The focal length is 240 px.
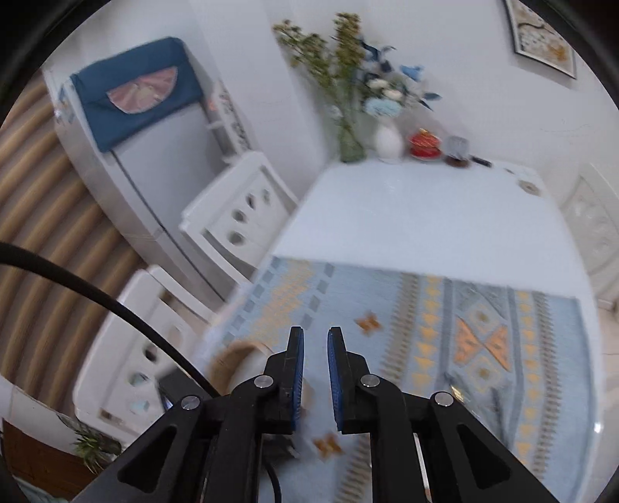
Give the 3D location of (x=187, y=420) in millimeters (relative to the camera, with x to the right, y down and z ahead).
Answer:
(-37, 44, 54)

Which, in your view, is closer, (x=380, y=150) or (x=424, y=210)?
(x=424, y=210)

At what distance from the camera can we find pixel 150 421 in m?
0.336

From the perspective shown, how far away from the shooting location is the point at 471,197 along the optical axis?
495 mm

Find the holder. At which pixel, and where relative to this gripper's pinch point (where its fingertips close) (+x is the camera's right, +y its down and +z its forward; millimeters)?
[231, 360], offset (-98, 69, 139)

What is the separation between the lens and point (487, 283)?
1.119 feet

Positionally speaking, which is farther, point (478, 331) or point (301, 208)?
point (301, 208)

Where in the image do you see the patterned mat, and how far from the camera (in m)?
[425, 329], 0.331 m

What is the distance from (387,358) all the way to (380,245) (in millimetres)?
240

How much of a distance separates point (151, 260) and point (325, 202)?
1.026 meters

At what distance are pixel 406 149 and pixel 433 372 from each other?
0.737 meters

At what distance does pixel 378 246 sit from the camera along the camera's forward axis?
471mm

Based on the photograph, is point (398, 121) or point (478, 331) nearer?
point (478, 331)

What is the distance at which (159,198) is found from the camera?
76.3 centimetres

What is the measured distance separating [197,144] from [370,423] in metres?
1.117

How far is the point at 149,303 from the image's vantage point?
0.379 meters

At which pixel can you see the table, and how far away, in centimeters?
(406, 209), 52.5 centimeters

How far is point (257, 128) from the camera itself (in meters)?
0.680

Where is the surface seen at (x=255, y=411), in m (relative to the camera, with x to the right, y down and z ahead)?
(-0.017, 0.041, 0.062)

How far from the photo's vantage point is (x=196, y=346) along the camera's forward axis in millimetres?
454
